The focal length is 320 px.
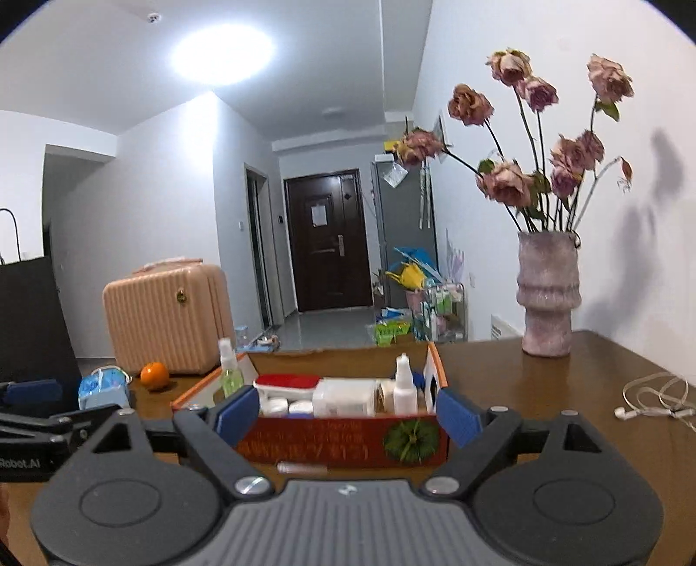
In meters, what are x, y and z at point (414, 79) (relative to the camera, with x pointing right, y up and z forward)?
(0.627, 2.242, 2.456)

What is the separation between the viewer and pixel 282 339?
3.69 metres

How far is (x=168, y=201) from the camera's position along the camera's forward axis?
266.5 cm

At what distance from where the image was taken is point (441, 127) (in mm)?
1951

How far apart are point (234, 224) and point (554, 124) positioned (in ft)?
9.96

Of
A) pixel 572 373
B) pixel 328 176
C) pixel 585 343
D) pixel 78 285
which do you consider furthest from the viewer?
pixel 328 176

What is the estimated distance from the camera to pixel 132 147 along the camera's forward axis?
8.459 ft

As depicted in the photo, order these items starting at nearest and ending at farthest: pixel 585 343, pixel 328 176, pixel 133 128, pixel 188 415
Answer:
pixel 188 415 → pixel 585 343 → pixel 133 128 → pixel 328 176

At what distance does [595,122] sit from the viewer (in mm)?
468

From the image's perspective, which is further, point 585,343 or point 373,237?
point 373,237

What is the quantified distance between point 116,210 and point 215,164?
1305mm

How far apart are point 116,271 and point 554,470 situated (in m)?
3.84

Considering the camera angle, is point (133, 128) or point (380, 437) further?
point (133, 128)

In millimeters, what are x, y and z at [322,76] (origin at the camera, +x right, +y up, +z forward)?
(-260, 2361, 2571)

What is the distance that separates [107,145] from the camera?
8.141 feet

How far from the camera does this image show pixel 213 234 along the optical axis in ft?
8.87

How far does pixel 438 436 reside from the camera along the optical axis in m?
0.30

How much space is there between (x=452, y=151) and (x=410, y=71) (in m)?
1.24

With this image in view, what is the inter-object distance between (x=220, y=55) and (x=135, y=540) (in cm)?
302.6

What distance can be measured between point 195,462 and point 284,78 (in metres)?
3.43

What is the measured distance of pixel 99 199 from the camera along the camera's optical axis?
271.4 cm

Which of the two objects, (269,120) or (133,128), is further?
(269,120)

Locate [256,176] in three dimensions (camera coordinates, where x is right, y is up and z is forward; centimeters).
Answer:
(-118.2, 175.1, 374.8)
